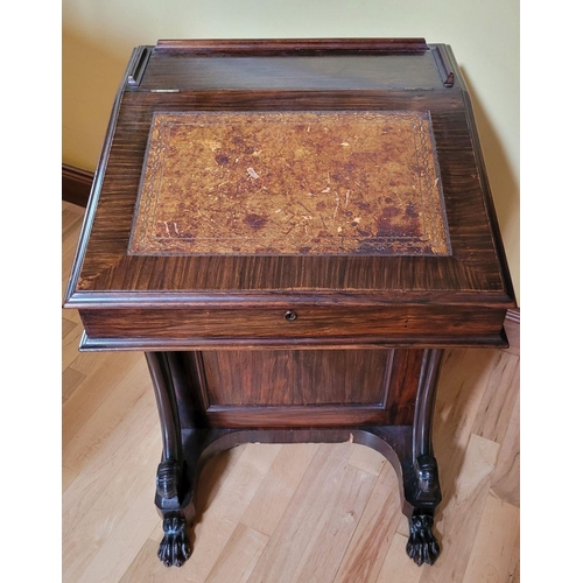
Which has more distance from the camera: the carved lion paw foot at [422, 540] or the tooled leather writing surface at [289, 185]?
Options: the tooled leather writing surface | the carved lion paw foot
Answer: the carved lion paw foot
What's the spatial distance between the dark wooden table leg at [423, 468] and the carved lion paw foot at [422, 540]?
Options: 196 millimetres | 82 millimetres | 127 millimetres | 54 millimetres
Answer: 127 millimetres
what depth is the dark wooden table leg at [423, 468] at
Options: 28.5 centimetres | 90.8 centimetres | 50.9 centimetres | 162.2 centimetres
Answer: 162.2 centimetres
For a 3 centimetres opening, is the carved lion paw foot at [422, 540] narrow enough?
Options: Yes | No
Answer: No
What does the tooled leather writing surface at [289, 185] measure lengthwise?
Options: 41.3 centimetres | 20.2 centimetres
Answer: 41.3 centimetres
